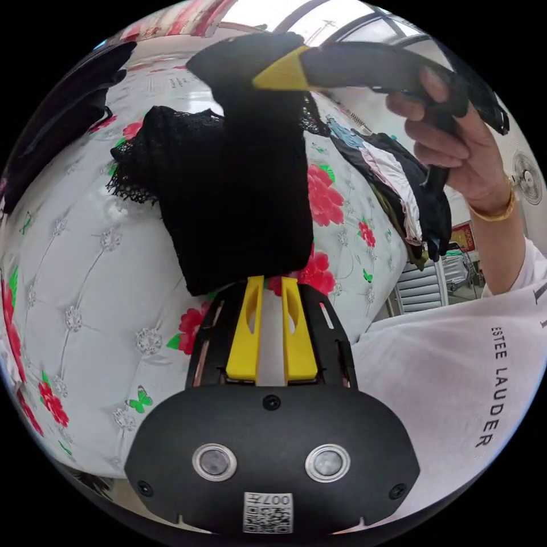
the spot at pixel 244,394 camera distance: 4.7cm.
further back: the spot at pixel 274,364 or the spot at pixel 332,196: The spot at pixel 332,196.
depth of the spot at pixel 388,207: 61.2cm.
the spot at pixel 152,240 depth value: 19.0cm.
